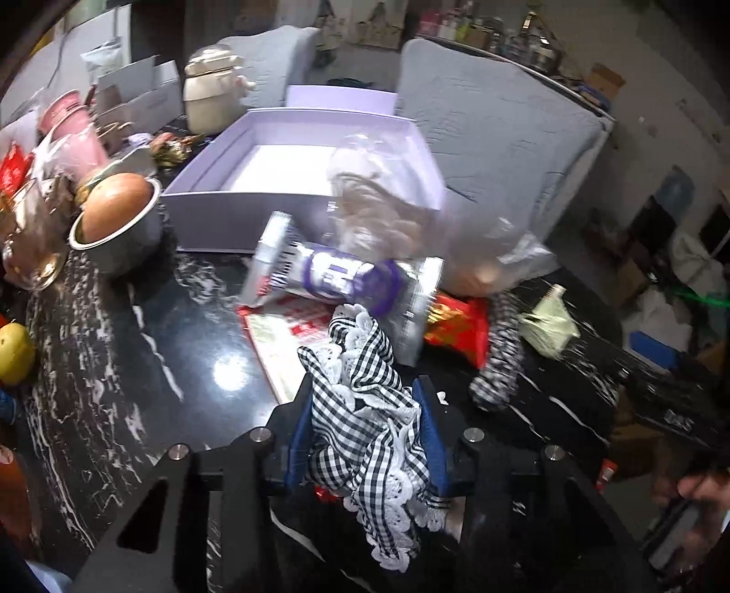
Query: Along the viewing direction, how far away is the black marble table at (136, 364)? Roughly is fine.
Result: 144 mm.
Query: quick q: the silver-purple snack pack at (337, 278) under 74 mm from the cam? (Y/N)
Result: N.
Query: farther from camera: the pale green pouch at (547, 323) than the open lavender box at (291, 183)? (Y/N)
Result: N.
Query: What's the distance from my viewpoint to the red packet at (456, 323)? Roughly is fine.
Result: 164 mm.
